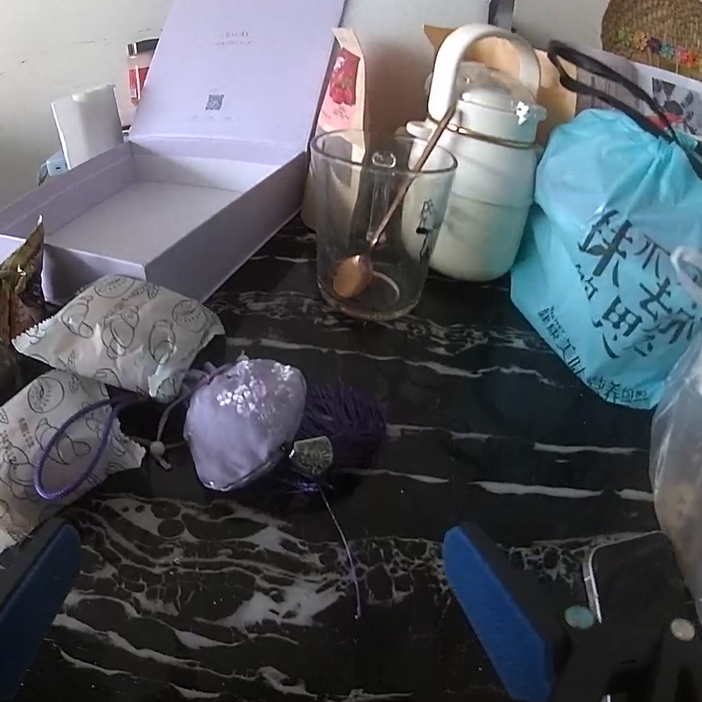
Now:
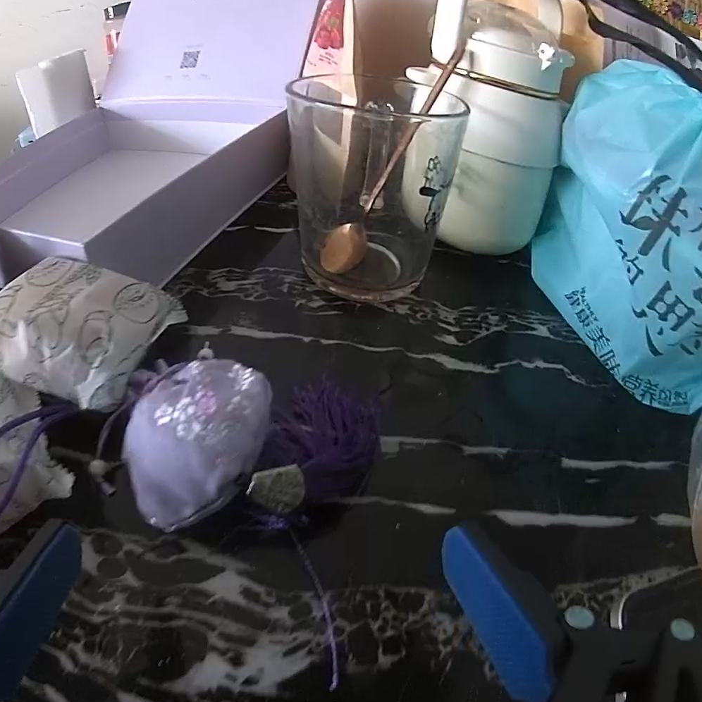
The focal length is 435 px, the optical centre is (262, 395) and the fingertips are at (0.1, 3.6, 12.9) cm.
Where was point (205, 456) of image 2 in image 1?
[259, 429]
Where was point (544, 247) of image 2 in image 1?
[521, 273]
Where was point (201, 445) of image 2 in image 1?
[256, 420]
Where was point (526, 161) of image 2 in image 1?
[506, 201]
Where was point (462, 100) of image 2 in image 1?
[452, 154]
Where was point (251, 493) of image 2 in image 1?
[292, 458]
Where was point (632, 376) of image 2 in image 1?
[596, 377]
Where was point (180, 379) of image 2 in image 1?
[231, 374]
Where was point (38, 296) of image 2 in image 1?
[109, 305]
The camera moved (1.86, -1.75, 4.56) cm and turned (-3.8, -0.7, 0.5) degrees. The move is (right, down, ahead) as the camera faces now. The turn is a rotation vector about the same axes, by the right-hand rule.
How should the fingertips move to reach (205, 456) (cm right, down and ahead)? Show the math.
In image 1: (259, 429)
Lens distortion: small
With the camera's turn undone = (259, 429) rotated by (3.8, 0.7, -0.5) degrees = (264, 400)
Shift in x = 264 − 205 = 59 px
Pixels from centre = 264 − 262 = 2 px
Depth = (focal length × move right − pixels from centre × move ahead) / shift = (435 × 1.86 − 2 × 4.56) / 59 = (809.1 − 9.12) / 59 = 799.98 / 59 = 13.6 cm
Right of the camera = (x − centre x) × depth / focal length = (205 − 262) × 13.6 / 435 = -1.8 cm
Down from the camera = (y − centre y) × depth / focal length = (456 − 395) × 13.6 / 435 = 1.9 cm
Offset = (right, down, depth) − fingertips = (-1.8, 1.9, 13.6) − (0.1, 3.6, 12.9) = (-1.9, -1.7, 0.7) cm
Would the fingertips close on that exact spot? maybe
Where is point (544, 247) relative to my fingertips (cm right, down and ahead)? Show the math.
In image 1: (521, 273)
Lens distortion: too large to triangulate
Depth ≈ 22.6 cm
Right of the camera ≈ 18.3 cm
Down from the camera ≈ -9.7 cm
Offset = (right, down, depth) − fingertips = (18.3, -9.7, 22.6) − (0.1, 3.6, 12.9) = (18.2, -13.3, 9.7) cm
Would the fingertips close on that exact spot? no
